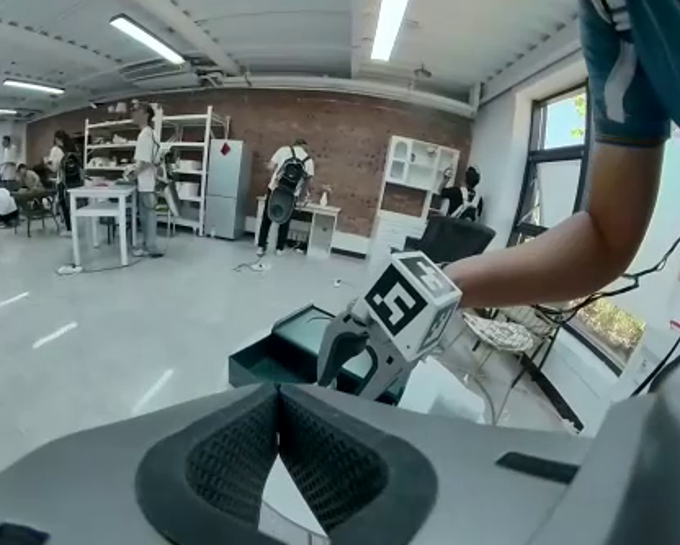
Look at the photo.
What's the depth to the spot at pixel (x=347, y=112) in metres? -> 5.20 meters
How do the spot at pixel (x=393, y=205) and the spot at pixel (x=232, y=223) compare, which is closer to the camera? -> The spot at pixel (x=232, y=223)
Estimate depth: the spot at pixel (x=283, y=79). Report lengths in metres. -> 4.46 meters
